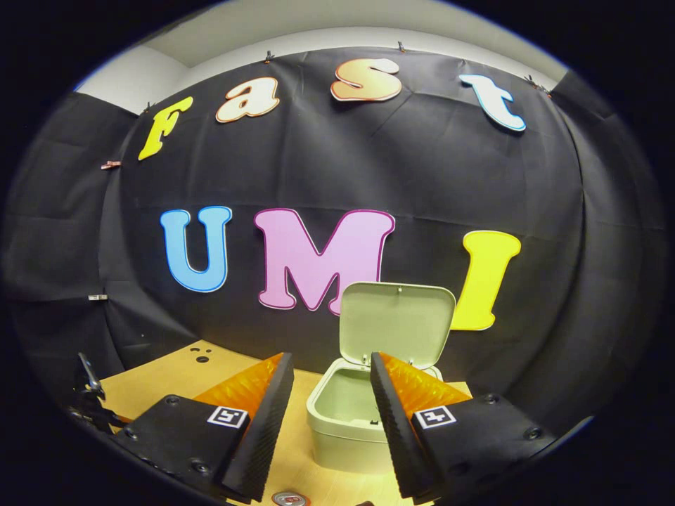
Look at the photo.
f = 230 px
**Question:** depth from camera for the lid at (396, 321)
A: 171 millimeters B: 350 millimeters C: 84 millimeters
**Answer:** B: 350 millimeters

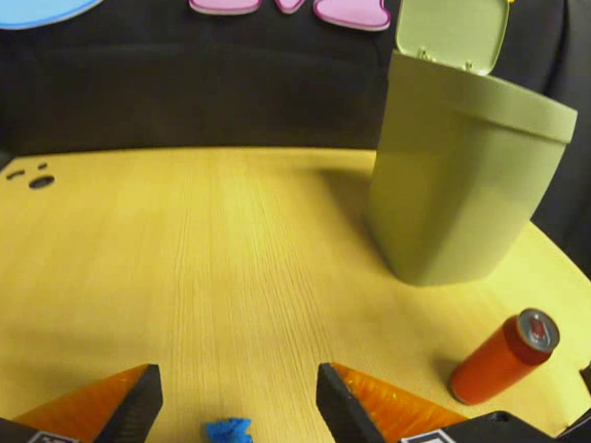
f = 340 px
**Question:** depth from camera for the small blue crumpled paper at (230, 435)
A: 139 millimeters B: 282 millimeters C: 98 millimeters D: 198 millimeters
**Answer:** D: 198 millimeters

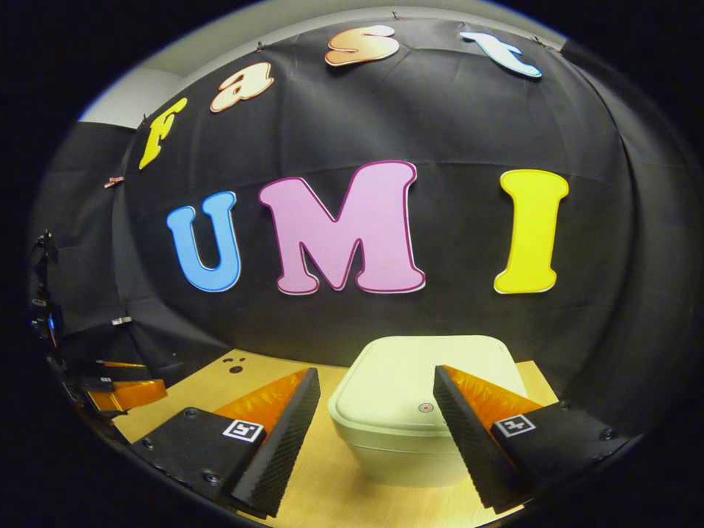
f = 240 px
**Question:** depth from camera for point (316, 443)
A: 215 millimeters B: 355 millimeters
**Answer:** B: 355 millimeters

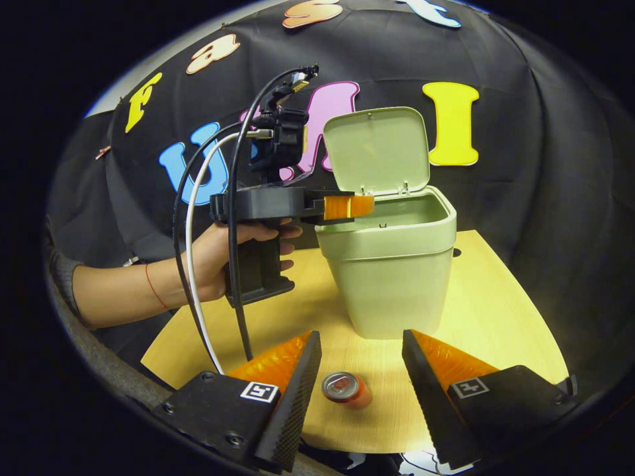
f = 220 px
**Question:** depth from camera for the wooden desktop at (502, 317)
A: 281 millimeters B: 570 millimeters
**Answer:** A: 281 millimeters

